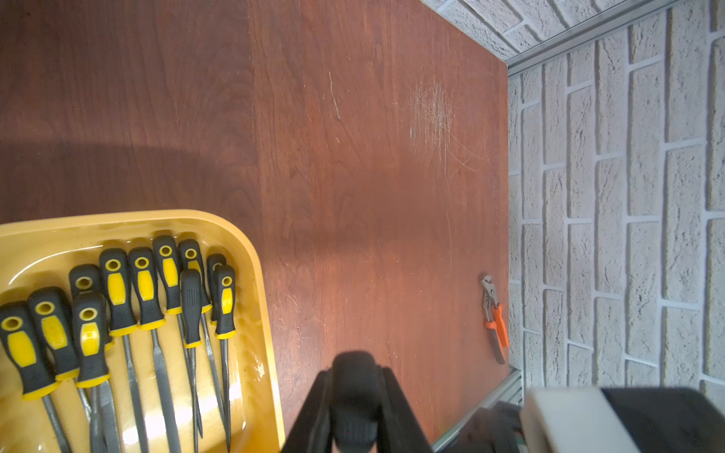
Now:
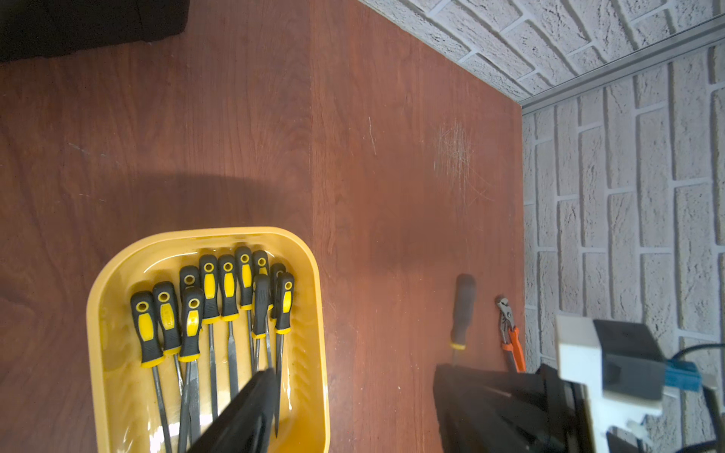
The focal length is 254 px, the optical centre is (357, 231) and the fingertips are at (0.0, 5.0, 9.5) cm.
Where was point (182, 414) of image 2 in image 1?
[94, 447]
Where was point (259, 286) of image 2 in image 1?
[186, 284]
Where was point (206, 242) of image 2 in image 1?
[112, 232]
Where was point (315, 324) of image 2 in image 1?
[260, 327]
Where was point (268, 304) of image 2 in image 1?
[202, 306]
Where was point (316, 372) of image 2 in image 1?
[267, 382]
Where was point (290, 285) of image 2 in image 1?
[230, 281]
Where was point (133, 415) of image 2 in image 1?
out of view
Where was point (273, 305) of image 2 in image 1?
[212, 305]
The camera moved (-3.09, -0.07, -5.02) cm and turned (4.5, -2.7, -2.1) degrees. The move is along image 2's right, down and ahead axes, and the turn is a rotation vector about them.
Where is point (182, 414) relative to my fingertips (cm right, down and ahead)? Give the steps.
Match in image 1: (94, 447)
Lens distortion: small
Without the rotation = (94, 447) rotated by (-4.5, 2.7, 2.1) degrees = (92, 462)
Parallax in x = 92 - 182 = -90 px
Pixels from centre = 92 - 357 = -265 px
Depth = (focal length · move right - pixels from centre · move ahead) / parallax = (254 · (-3.09) - (-265) · (-5.02)) / (-90) = (-784.86 - 1330.3) / (-90) = -2115.16 / (-90) = 23.5 cm
Right of the camera ≈ -16.2 cm
Down from the camera ≈ 15.8 cm
Offset = (right, down, depth) - fingertips = (-16.2, 15.8, 23.5) - (0.0, 5.0, 9.5) = (-16.2, 10.8, 14.0) cm
Is that point where the fingertips would close? no
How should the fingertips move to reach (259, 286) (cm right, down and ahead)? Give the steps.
Match in image 1: (186, 284)
Lens distortion: small
Without the rotation = (186, 284) rotated by (-4.5, 2.7, 2.1) degrees = (198, 297)
Parallax in x = 198 - 259 = -61 px
Pixels from centre = 198 - 357 = -159 px
Depth = (focal length · move right - pixels from centre · move ahead) / parallax = (254 · (-3.09) - (-159) · (-5.02)) / (-61) = (-784.86 - 798.18) / (-61) = -1583.04 / (-61) = 26.0 cm
Right of the camera ≈ -10.0 cm
Down from the camera ≈ 5.2 cm
Offset = (right, down, depth) - fingertips = (-10.0, 5.2, 26.0) - (0.0, 5.0, 9.5) = (-10.0, 0.2, 16.5) cm
Is that point where the fingertips would close? no
